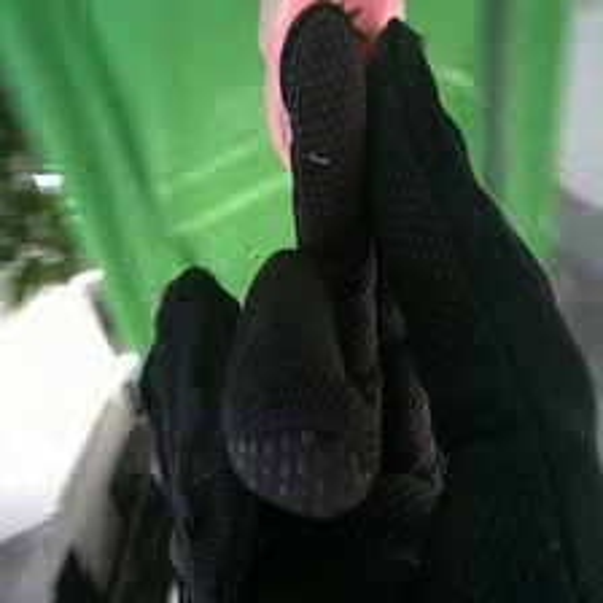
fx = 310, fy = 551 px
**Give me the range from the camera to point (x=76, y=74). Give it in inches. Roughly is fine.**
41 inches

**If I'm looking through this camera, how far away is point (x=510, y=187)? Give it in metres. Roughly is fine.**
1.25 metres

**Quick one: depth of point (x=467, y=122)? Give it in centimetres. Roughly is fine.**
117 centimetres

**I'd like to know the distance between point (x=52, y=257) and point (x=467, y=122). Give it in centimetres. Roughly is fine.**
303 centimetres

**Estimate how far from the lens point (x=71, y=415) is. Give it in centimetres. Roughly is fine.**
290 centimetres

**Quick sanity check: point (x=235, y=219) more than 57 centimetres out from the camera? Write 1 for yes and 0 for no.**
1

